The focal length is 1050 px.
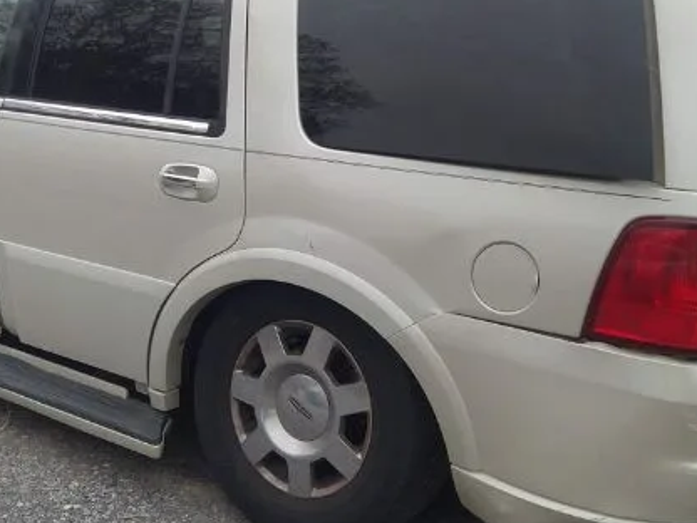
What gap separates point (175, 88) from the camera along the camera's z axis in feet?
10.5

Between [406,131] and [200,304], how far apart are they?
2.82 ft

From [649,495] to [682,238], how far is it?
0.62m

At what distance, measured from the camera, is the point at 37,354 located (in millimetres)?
3751

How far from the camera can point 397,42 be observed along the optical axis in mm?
2789

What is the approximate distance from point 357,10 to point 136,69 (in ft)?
2.68

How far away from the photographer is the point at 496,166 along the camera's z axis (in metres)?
2.58

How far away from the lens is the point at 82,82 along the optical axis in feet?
11.2

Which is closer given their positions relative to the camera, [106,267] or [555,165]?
[555,165]

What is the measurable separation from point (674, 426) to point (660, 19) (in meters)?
0.94

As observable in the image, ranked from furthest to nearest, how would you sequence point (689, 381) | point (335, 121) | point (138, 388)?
point (138, 388) > point (335, 121) > point (689, 381)

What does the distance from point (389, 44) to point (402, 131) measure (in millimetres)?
250

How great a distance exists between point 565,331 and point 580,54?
0.66m

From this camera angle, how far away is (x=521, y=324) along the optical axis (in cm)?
257

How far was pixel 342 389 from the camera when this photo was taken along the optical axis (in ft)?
9.64

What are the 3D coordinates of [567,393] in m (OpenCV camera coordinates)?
(0.52, 0.31, 2.53)

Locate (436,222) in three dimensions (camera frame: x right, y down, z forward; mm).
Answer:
(220, -99, 2646)

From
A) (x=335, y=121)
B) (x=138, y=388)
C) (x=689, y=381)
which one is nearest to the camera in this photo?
(x=689, y=381)

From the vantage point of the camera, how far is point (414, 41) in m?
2.76

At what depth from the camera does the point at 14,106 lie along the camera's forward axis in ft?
11.7

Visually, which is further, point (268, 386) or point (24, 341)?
point (24, 341)

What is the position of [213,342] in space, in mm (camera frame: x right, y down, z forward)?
(-413, 248, 3198)
